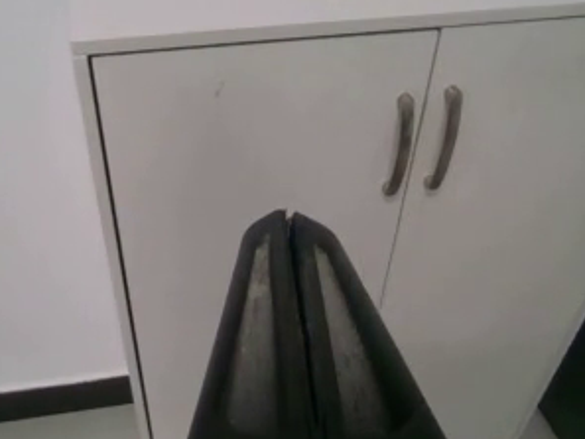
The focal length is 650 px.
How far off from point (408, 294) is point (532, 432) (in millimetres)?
595

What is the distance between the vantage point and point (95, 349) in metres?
0.99

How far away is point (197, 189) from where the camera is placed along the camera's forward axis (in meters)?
0.49

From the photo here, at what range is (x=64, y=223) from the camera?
82.5 cm

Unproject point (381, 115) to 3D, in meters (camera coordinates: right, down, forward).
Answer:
(0.065, -0.078, 0.503)

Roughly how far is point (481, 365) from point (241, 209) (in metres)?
0.40

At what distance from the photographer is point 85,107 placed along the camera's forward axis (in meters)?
0.42

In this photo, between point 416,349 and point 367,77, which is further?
point 416,349

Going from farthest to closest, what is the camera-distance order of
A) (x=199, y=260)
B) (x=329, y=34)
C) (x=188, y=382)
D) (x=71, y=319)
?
(x=71, y=319)
(x=188, y=382)
(x=199, y=260)
(x=329, y=34)

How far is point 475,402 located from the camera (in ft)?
2.69

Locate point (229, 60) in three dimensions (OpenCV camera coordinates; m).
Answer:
(-0.043, -0.105, 0.434)

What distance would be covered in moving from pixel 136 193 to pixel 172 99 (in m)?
0.08

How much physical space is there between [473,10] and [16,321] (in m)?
0.75

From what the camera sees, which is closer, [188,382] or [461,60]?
[461,60]

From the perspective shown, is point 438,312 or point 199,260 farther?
point 438,312

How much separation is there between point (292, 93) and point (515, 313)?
399 mm

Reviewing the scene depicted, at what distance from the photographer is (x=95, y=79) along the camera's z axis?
1.350 ft

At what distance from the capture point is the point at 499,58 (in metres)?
0.50

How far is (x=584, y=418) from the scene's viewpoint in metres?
1.01

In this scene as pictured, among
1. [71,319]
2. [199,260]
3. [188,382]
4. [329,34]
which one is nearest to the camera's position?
[329,34]

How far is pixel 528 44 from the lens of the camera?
50.1 centimetres

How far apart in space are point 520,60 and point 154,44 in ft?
0.90

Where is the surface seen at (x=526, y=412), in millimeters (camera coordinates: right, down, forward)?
(308, 257, 869)
